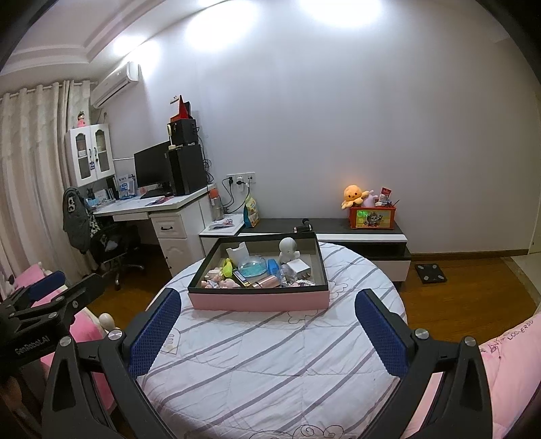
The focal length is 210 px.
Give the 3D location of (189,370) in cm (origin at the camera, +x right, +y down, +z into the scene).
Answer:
(-12.3, 22.2, 26.3)

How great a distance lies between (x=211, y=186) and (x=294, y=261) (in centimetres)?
135.7

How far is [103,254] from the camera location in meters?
1.493

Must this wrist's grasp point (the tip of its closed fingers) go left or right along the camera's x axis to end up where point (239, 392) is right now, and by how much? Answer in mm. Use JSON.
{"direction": "left", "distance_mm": 39}

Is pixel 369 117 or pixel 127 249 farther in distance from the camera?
pixel 127 249

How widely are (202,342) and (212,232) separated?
1.224m

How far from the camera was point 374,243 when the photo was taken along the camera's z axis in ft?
3.868

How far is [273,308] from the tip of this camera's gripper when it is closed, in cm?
27.4

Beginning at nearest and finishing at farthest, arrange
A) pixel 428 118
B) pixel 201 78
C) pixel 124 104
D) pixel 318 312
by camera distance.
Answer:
pixel 318 312
pixel 428 118
pixel 201 78
pixel 124 104

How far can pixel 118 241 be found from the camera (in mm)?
1621

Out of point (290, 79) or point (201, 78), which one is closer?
point (290, 79)

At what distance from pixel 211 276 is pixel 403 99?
1647 millimetres

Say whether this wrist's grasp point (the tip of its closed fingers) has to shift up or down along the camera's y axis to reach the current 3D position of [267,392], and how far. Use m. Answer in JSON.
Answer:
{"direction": "down", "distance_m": 0.186}

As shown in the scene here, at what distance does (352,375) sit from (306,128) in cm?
147.8

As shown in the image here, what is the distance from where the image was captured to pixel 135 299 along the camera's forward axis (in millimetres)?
1465

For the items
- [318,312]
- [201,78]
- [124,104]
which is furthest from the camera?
[124,104]

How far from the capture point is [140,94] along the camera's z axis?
4.989ft

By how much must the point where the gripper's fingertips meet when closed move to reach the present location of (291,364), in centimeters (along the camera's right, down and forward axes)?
(3.7, 16.5, 13.8)

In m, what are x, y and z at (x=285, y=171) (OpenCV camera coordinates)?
(0.141, -0.457, 1.525)

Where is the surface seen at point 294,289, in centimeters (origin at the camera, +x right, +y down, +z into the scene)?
(4.9, 10.3, 35.8)

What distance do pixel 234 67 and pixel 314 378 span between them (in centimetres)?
185.0

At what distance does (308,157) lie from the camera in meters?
1.436

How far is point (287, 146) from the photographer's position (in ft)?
4.734

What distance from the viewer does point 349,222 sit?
145.6 cm

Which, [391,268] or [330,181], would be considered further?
[330,181]

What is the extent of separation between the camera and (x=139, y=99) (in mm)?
1548

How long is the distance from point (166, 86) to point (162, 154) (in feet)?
2.301
